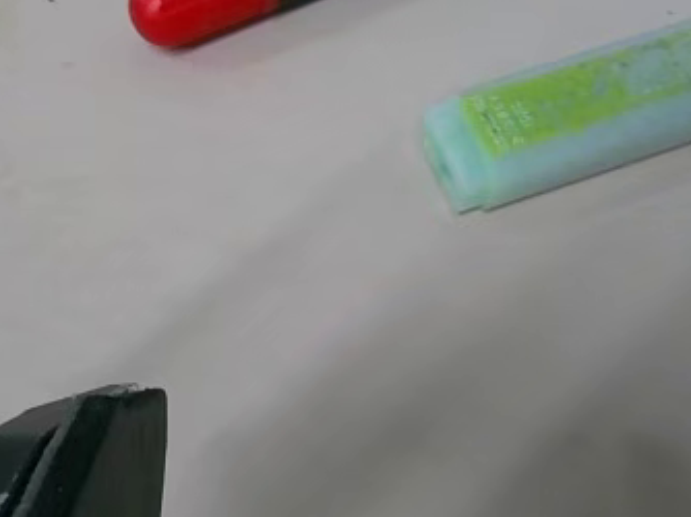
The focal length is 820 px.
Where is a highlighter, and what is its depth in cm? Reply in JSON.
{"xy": [555, 125], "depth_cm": 15.1}
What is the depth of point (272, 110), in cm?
17.0
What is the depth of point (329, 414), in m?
0.14
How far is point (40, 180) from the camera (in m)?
0.16
